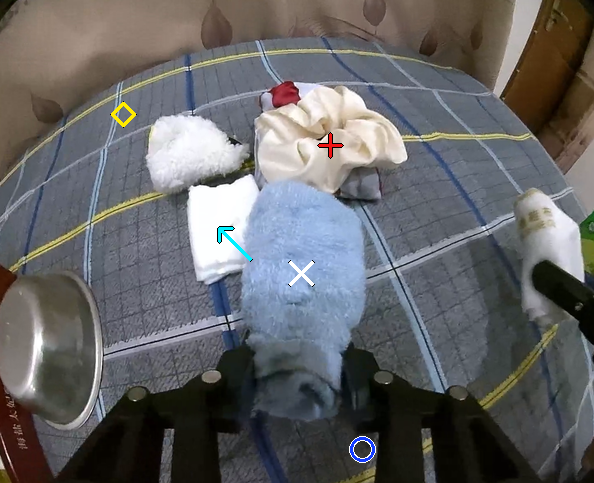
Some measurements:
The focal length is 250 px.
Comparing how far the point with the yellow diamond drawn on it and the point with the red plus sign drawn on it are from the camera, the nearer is the point with the red plus sign drawn on it.
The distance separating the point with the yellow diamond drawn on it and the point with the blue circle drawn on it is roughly thirty-nine centimetres.
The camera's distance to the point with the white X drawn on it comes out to eleven centimetres.
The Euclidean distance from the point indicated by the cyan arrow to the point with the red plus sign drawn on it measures eight centimetres.
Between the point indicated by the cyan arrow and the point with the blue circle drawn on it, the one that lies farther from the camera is the point indicated by the cyan arrow.
